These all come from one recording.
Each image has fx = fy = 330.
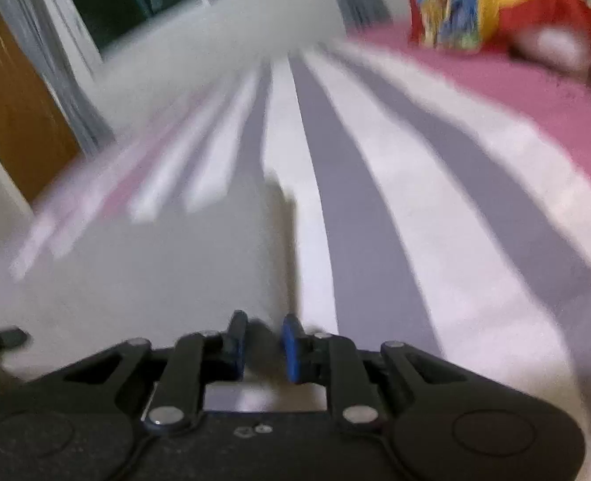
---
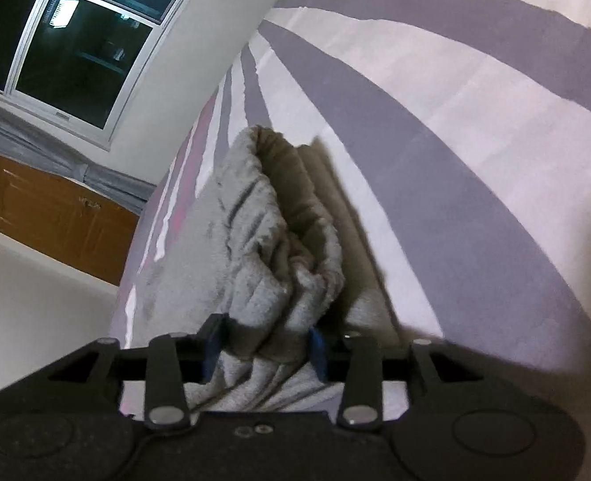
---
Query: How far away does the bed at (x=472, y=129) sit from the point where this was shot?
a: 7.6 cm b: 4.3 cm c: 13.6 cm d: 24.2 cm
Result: c
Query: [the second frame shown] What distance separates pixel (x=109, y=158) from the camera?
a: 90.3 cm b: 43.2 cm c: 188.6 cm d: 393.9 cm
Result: c
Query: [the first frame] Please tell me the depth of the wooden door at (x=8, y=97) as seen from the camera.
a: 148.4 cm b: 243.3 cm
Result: a
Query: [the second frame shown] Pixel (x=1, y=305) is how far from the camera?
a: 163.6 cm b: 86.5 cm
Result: a
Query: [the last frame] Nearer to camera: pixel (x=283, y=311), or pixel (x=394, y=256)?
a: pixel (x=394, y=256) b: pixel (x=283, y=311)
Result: b
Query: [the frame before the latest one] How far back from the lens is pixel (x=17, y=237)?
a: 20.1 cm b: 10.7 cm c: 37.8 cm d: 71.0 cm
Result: d
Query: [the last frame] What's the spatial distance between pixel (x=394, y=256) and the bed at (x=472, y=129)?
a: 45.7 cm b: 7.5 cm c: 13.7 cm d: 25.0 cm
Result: b
